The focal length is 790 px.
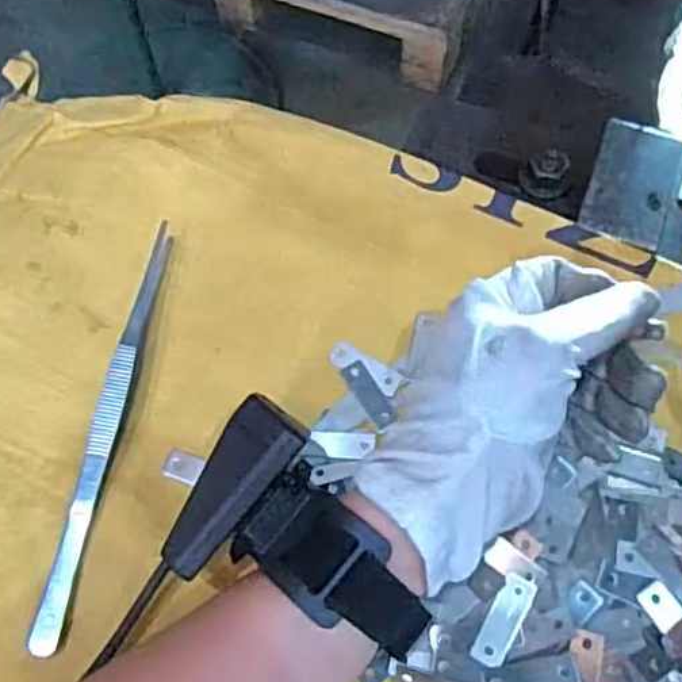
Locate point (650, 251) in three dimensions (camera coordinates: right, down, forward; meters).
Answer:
(0.147, -0.043, 0.380)

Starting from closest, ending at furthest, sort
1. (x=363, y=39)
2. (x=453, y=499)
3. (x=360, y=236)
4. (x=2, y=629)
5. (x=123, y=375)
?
(x=453, y=499), (x=2, y=629), (x=123, y=375), (x=360, y=236), (x=363, y=39)

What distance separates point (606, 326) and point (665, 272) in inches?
4.20

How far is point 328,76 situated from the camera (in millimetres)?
1308

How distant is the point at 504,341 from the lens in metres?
0.28

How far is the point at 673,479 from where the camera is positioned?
337 millimetres

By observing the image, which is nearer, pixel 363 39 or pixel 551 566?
pixel 551 566

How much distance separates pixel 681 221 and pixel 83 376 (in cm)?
30.5

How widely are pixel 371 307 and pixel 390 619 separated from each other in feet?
0.52

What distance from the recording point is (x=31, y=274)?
1.215 ft

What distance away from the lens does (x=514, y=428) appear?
27.1cm

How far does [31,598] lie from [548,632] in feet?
0.68

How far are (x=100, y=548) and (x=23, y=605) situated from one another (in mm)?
37

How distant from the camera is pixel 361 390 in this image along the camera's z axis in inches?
14.37

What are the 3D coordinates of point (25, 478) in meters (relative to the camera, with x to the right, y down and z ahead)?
(-0.136, 0.059, 0.340)

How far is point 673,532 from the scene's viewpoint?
32.4 centimetres

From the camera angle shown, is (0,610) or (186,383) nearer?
(0,610)

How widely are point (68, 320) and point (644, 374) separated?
0.833 feet

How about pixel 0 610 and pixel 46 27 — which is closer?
pixel 0 610

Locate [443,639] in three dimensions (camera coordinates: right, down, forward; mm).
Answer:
(40, 118, 319)

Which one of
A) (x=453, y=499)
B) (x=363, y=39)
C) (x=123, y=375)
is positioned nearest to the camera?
(x=453, y=499)

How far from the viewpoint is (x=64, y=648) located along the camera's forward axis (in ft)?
1.04

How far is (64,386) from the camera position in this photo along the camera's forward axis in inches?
14.21
